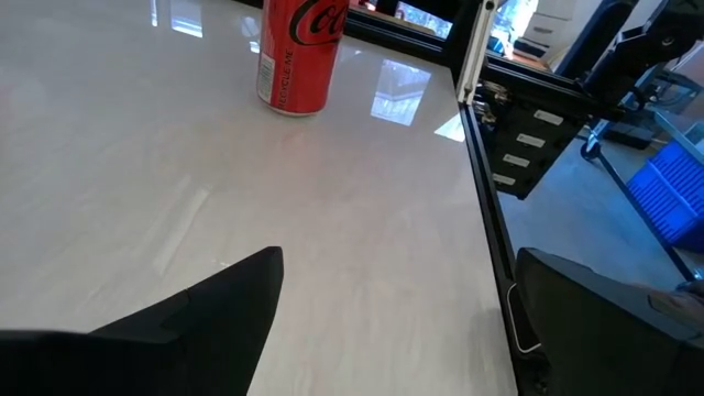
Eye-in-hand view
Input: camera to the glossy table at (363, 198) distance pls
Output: roughly 0.272 meters
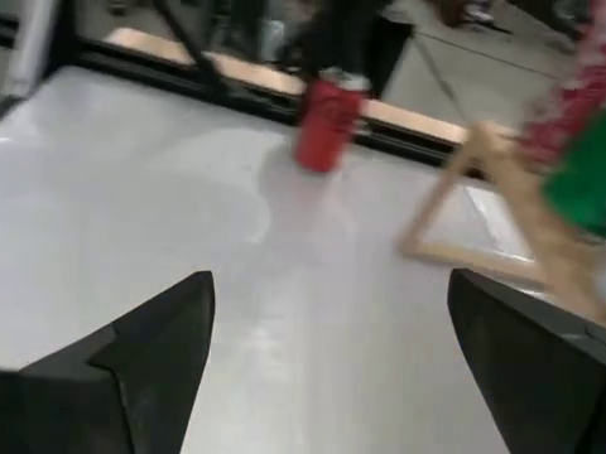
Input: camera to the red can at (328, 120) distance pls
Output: roughly 0.483 meters
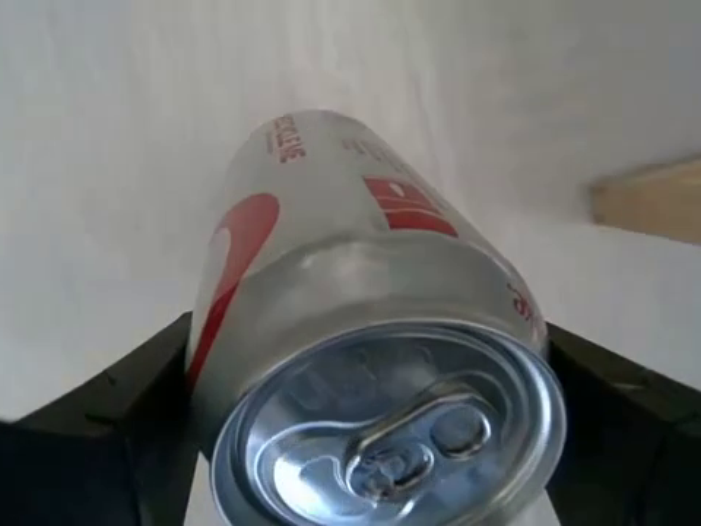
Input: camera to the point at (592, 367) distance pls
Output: roughly 0.080 meters
